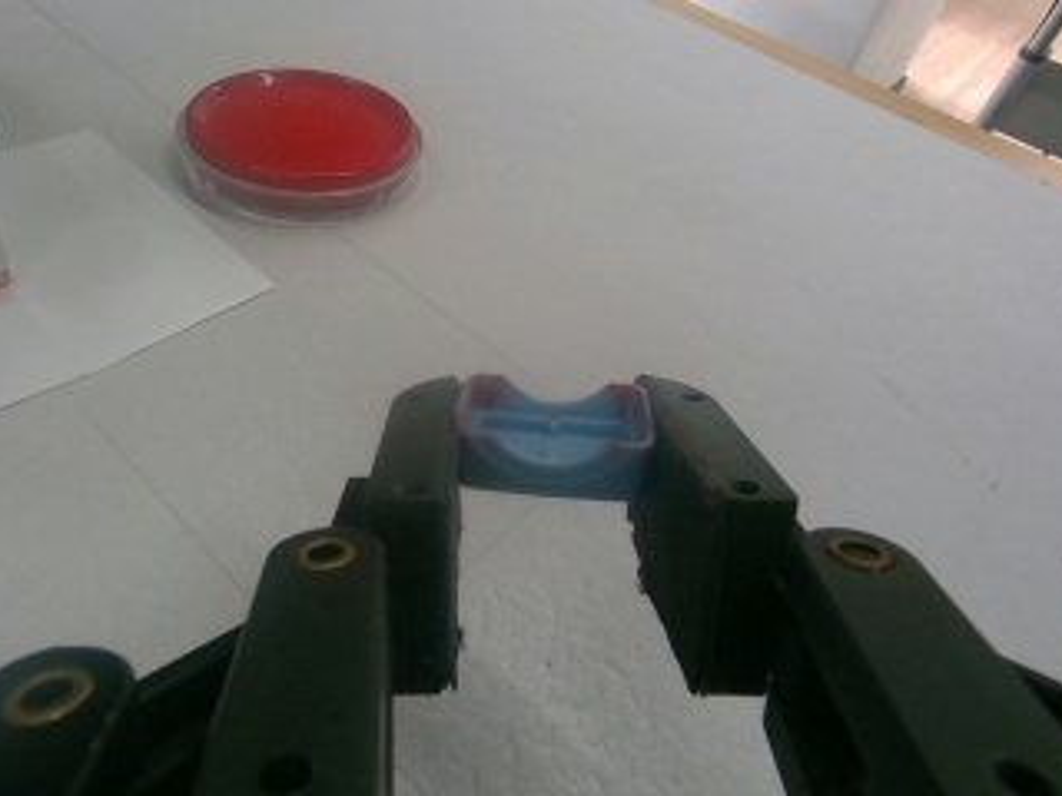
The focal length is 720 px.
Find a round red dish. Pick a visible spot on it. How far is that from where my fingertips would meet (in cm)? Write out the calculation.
Where the fingertips would meet: pixel (540, 439), depth ~ 11.2 cm
Round red dish: pixel (300, 140), depth ~ 23.6 cm
Ahead = object depth - fingertip depth = 23.6 - 11.2 = 12.4 cm
Right of the fingertips ~ -6.9 cm
Down from the fingertips ~ -9.0 cm
Distance = sqrt(ahead**2 + right**2 + down**2) = sqrt(12.4**2 + (-6.9)**2 + (-9.0)**2) = 16.8 cm
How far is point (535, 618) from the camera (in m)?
0.149
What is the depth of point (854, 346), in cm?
22.8
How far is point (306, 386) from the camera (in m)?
0.182
